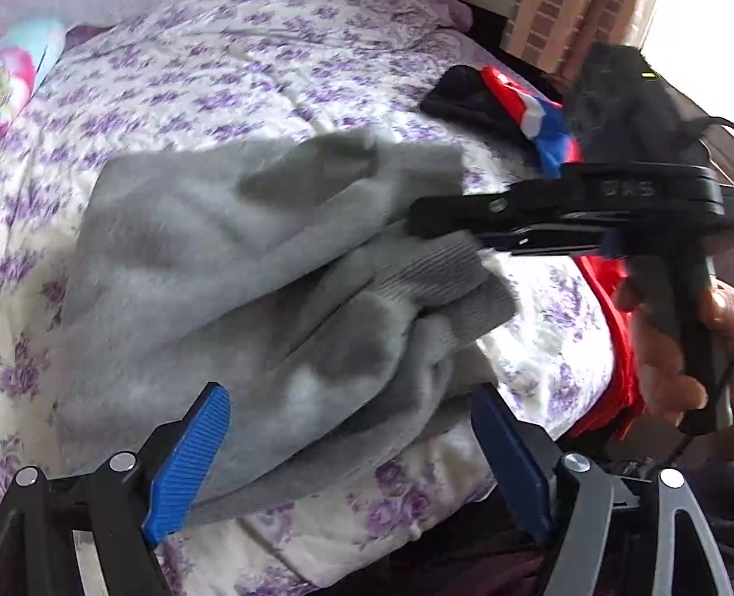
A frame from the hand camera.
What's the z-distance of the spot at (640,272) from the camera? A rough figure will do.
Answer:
It's about 14 centimetres away.
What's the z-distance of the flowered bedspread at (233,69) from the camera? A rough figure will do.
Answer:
Somewhere near 49 centimetres.
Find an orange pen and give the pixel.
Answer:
I can't see the orange pen here.
